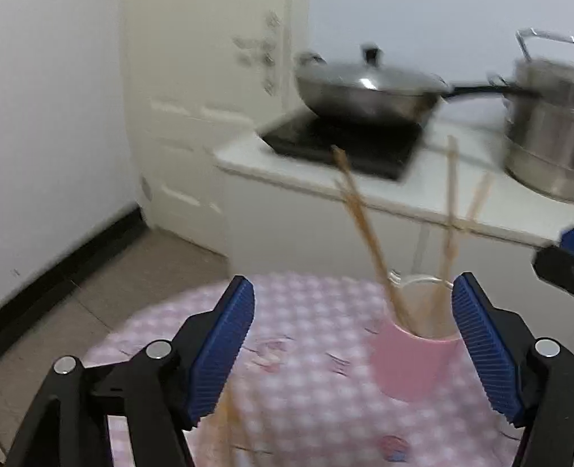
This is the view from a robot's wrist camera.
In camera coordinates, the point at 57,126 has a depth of 121.8 cm.
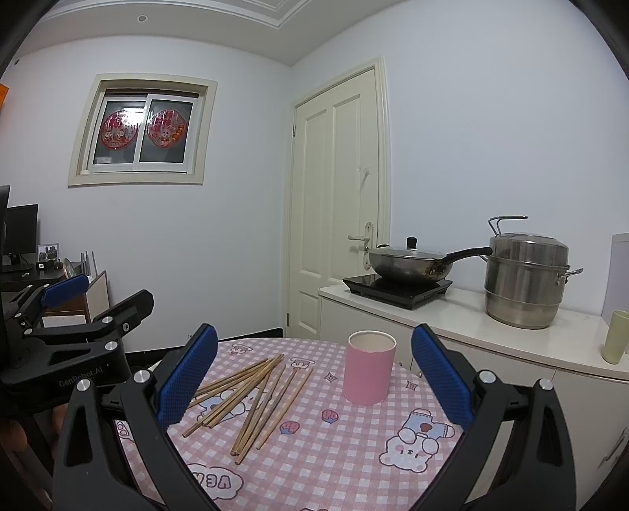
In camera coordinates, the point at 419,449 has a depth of 22.5 cm.
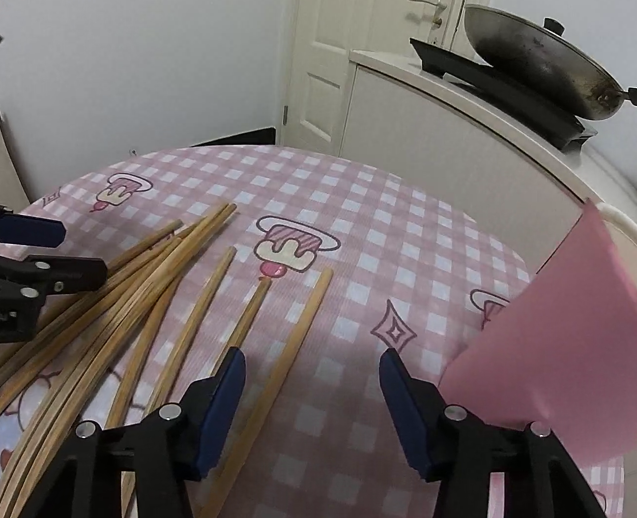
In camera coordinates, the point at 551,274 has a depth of 7.5 cm.
